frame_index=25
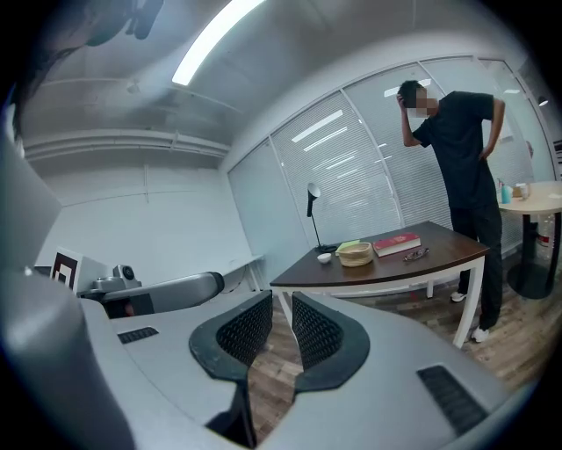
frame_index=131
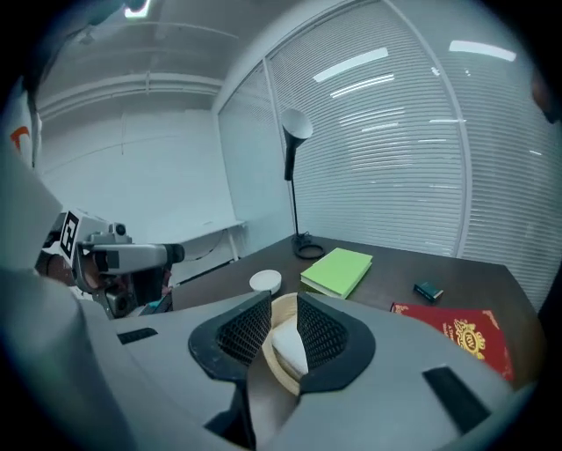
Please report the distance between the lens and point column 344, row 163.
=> 0.636 m
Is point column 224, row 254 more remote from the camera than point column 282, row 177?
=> yes
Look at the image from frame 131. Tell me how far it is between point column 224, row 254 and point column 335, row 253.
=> 1.594 m
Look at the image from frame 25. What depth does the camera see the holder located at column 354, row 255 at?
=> 0.652 m
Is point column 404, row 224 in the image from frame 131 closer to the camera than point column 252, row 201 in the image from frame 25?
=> yes
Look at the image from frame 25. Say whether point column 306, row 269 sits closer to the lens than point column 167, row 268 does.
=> yes
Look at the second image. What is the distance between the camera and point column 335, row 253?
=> 0.517 m
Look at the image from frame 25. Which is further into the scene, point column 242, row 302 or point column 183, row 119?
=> point column 183, row 119
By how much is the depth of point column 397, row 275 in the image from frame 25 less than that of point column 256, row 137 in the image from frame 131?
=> 0.644 m
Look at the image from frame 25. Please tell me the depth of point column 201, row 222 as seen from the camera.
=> 1.799 m
